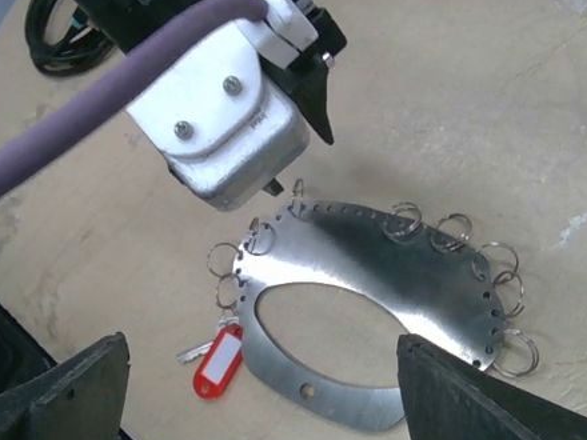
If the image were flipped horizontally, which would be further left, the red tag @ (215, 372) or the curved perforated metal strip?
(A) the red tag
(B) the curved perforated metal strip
(B)
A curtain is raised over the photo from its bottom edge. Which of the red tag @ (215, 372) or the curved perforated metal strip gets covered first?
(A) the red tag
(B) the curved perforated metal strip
(A)
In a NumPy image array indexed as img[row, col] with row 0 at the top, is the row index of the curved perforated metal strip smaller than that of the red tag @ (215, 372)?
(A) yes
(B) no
(A)
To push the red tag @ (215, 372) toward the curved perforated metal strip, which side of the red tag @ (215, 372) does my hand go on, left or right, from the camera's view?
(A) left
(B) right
(A)
